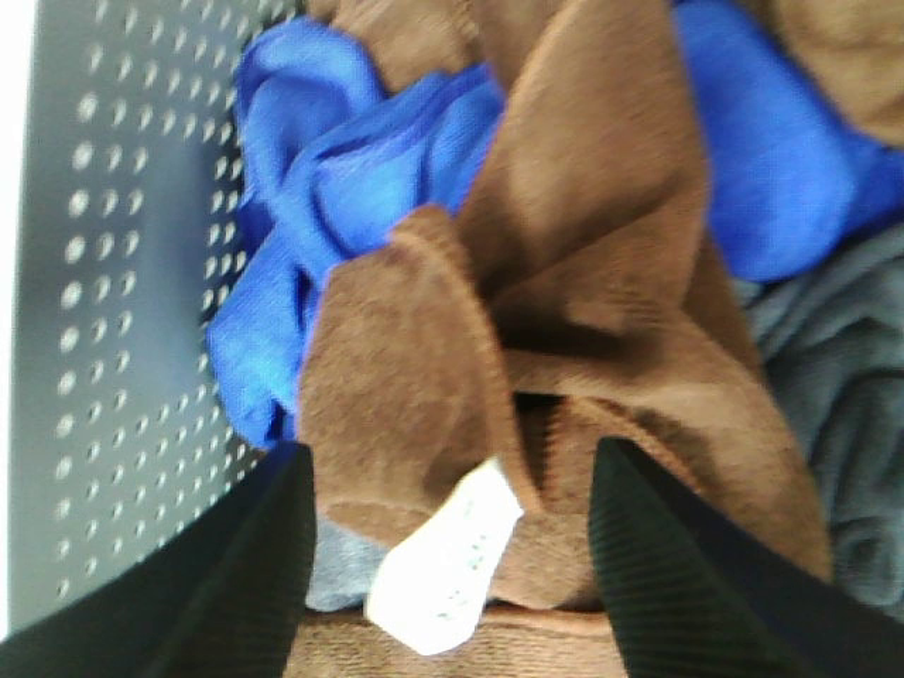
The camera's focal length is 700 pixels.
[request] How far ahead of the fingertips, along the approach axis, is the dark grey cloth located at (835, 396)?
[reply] 7.1 cm.
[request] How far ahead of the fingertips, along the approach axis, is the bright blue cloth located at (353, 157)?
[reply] 7.8 cm.
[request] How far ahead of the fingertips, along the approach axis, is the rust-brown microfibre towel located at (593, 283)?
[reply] 4.0 cm.
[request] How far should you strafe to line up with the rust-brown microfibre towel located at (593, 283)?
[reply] It's 3.2 cm to the right.
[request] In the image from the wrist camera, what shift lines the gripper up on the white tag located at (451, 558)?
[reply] 0.0 cm to the right and 1.4 cm down.
